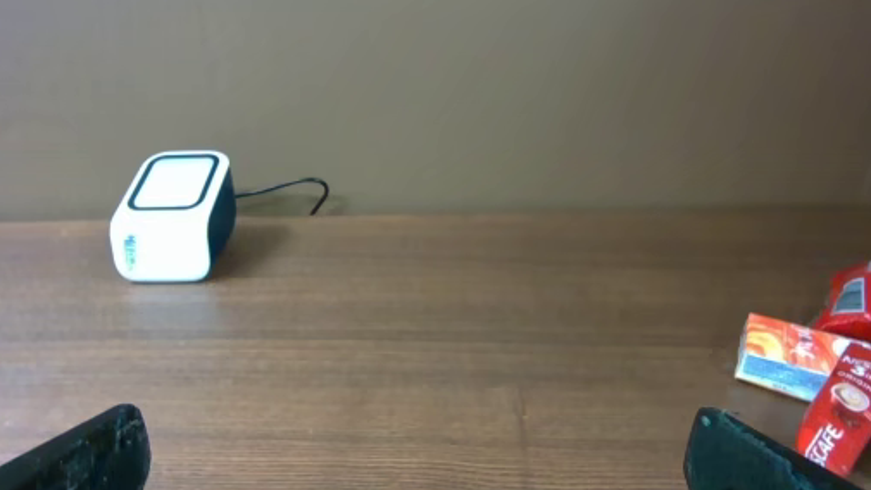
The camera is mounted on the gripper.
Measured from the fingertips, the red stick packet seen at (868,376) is 35.8 centimeters away.
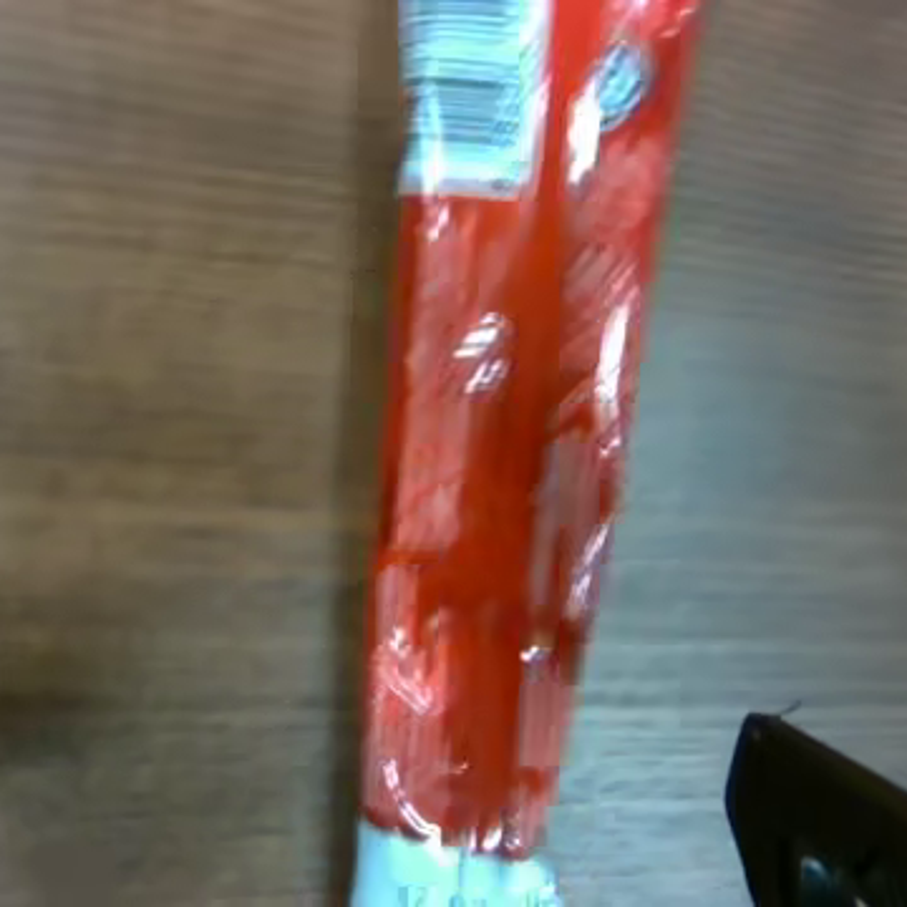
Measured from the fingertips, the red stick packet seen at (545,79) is 8.0 centimeters away.
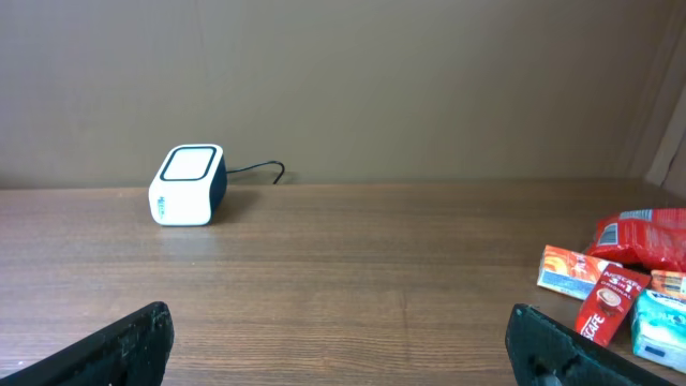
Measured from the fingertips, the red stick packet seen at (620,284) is 35.9 centimeters away.
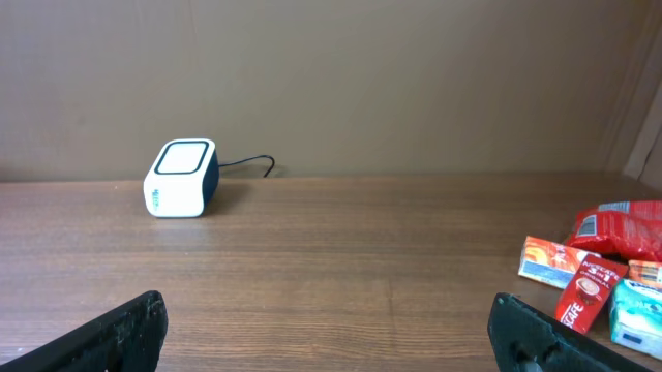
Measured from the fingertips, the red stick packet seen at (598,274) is 35.8 centimeters away.
